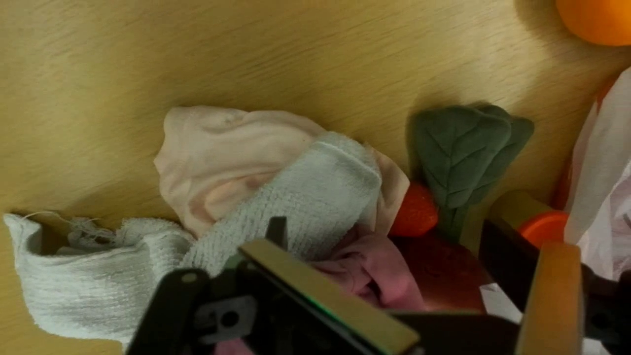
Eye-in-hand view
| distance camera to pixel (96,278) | 27 cm |
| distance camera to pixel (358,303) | 9 cm |
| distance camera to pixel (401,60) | 26 cm |
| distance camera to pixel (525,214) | 27 cm |
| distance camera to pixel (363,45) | 26 cm |
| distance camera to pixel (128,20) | 25 cm |
